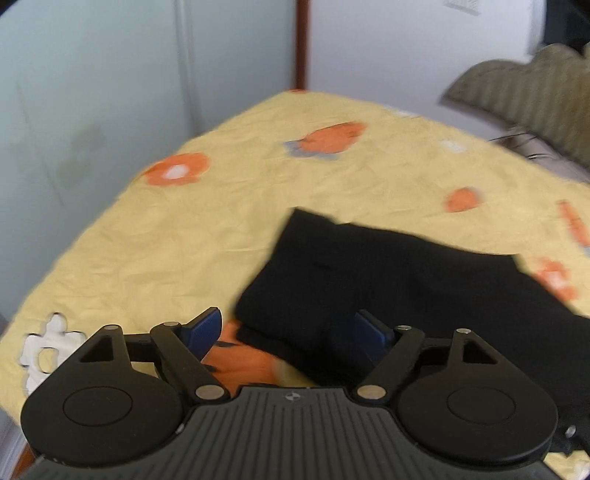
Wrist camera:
<question>How far away from the viewer does the black pants at (387, 281) sit? Round it. Tell me briefly.</question>
<answer>Its depth is about 10 in.</answer>
<question>Any idea how far the black pants at (387, 281) is from the yellow flowered sheet at (184, 240)? Round it. Tell me briefly.</question>
<answer>roughly 9 in</answer>
<question>Find the distance between the yellow flowered sheet at (184, 240) and the camera. Round it. Tell me briefly.</question>
<answer>Depth: 11 in.</answer>
<question>What's the length of the vector from point (118, 81) to point (259, 169)? Round it. Tell me briefly.</question>
<answer>~18 in</answer>
<question>I'd like the distance from the camera to point (250, 209). Round it. Tell me briefly.</question>
<answer>It's roughly 13 in from the lens.</answer>
<question>distance camera point (118, 81)
Round it. Tell me briefly.</question>
<answer>Its depth is about 18 in.</answer>
